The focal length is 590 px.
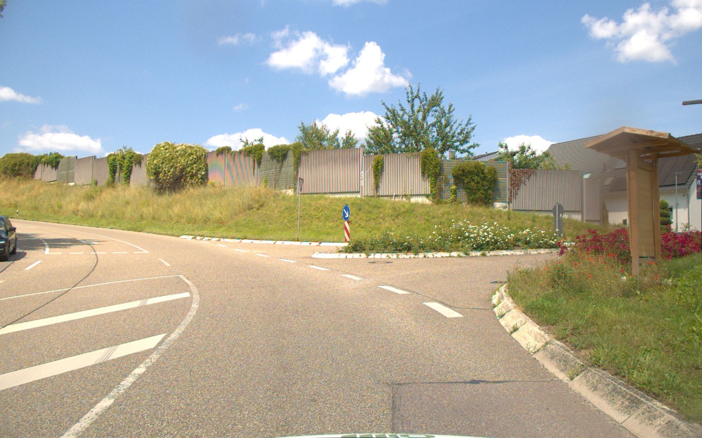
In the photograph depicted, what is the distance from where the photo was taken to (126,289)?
12.7m

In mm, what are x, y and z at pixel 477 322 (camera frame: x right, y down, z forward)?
(1666, 1412, 8138)

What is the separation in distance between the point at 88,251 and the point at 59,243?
560 cm

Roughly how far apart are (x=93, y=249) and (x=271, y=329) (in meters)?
20.0

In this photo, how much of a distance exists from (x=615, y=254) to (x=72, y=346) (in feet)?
34.5

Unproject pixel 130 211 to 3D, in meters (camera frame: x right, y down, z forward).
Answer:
(-20.13, -0.33, 52.60)

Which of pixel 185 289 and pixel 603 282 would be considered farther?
pixel 185 289

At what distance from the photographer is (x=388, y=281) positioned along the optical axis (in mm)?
14135

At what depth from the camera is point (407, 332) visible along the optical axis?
24.8ft

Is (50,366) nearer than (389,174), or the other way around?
(50,366)

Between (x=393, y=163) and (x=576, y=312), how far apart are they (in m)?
32.5

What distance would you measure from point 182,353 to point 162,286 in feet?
23.3

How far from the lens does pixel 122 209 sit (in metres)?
53.4

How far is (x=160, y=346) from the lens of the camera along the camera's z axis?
6.96 meters

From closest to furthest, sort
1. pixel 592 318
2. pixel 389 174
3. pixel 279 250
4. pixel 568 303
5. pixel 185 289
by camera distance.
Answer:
pixel 592 318
pixel 568 303
pixel 185 289
pixel 279 250
pixel 389 174

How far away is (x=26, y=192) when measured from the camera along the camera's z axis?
7472 centimetres

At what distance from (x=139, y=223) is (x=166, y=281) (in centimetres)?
3757

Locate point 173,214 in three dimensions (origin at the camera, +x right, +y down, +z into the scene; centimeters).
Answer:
(-1439, -4, 4623)

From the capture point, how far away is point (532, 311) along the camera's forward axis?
7.92 m

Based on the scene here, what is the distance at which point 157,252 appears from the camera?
24097 millimetres

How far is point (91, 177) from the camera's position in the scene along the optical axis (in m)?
71.5

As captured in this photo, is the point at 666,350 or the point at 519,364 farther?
the point at 519,364

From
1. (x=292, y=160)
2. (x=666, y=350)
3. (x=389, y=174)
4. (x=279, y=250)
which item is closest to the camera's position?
(x=666, y=350)
